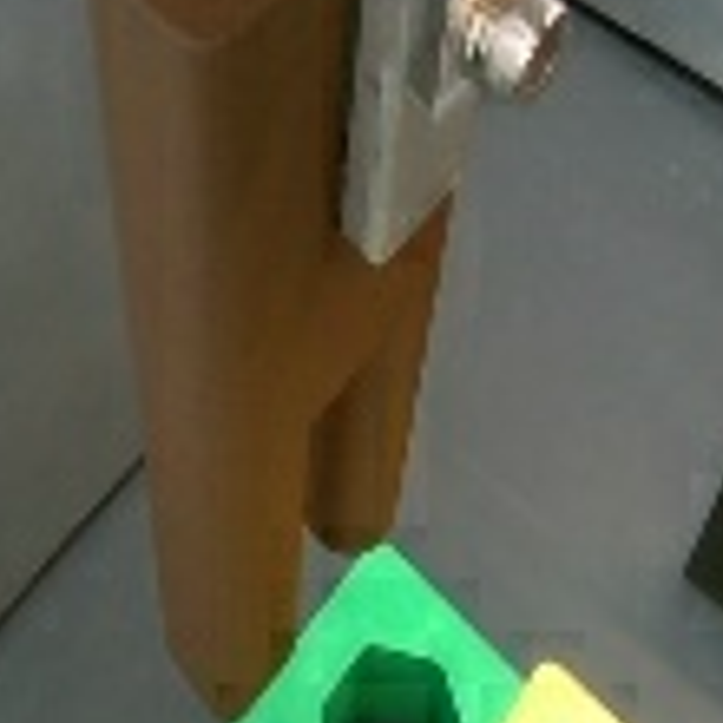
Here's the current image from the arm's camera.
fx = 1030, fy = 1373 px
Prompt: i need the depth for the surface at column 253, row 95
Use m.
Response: Somewhere near 0.13 m.

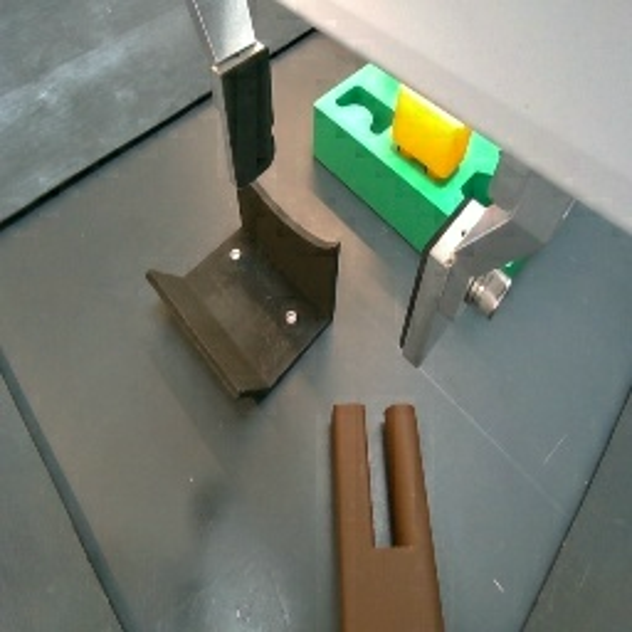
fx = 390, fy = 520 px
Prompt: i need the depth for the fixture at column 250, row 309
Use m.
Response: Somewhere near 0.34 m.

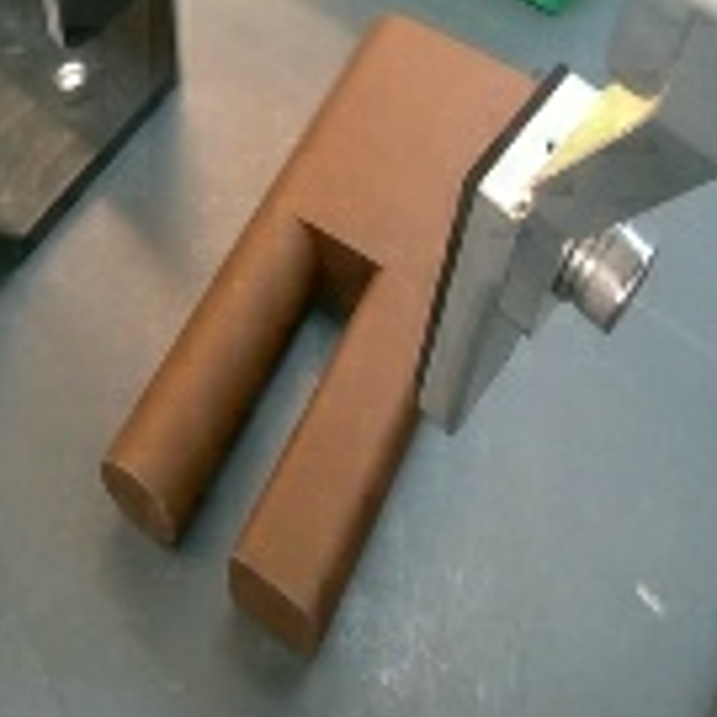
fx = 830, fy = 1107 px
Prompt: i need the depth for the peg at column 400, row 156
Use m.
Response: Somewhere near 0.25 m.

